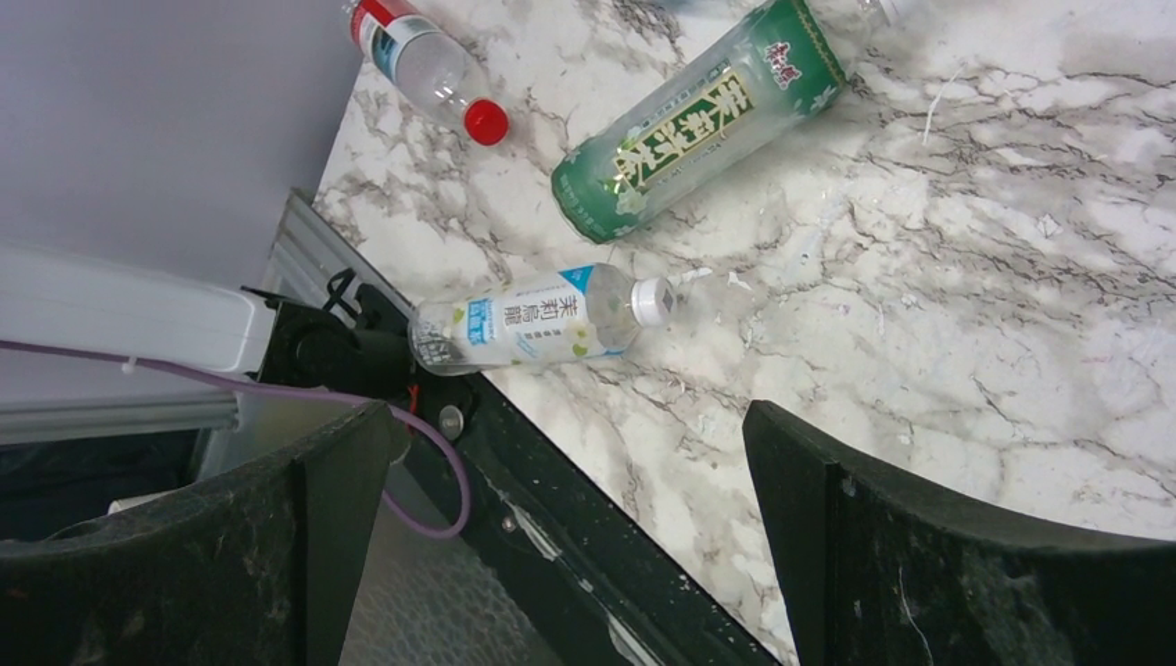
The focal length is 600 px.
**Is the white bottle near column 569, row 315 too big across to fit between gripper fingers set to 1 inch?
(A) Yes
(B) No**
A

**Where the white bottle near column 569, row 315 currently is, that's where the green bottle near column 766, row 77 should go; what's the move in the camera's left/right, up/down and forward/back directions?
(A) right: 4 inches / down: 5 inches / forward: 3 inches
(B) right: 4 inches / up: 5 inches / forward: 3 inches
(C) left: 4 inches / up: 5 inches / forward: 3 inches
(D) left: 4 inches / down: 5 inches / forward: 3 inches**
D

